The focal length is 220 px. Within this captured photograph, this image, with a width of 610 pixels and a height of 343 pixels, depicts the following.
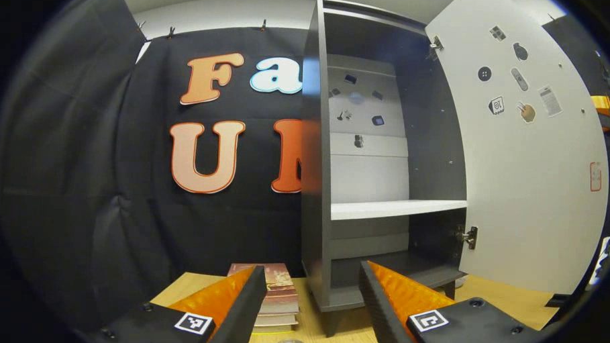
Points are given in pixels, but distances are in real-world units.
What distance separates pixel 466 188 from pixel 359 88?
0.530 meters

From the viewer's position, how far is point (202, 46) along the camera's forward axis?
0.843 metres

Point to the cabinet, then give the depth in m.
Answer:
[378, 147], 0.664 m

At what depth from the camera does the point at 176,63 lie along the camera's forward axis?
0.797 meters

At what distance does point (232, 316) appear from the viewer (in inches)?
3.03

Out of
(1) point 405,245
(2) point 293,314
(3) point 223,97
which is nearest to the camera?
(2) point 293,314

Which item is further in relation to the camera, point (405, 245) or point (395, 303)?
point (405, 245)

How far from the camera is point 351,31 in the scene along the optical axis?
541 millimetres

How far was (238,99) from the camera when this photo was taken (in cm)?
79.6

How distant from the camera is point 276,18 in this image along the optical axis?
1.036 m

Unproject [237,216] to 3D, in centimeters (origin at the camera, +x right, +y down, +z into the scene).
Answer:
(-24.6, 18.5, 73.3)

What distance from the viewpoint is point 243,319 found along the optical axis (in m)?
0.083

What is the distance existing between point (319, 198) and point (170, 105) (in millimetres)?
818

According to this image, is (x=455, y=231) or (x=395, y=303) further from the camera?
(x=455, y=231)

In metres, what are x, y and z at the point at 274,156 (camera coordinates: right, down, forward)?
(-0.112, -0.060, 0.766)

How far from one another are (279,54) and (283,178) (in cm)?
68.2

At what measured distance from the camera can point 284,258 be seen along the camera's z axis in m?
0.738

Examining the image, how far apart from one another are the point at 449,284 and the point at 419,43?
0.839m
